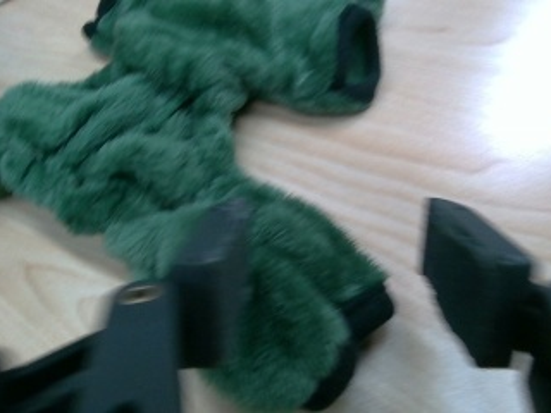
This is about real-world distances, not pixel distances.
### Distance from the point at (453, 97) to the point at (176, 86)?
approx. 13.4 centimeters

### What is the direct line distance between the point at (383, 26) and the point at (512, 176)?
approx. 13.0 centimeters

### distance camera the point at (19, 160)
approx. 16.7 centimeters

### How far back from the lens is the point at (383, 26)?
approx. 22.6 centimeters

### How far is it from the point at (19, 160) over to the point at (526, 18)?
approx. 28.0 centimeters

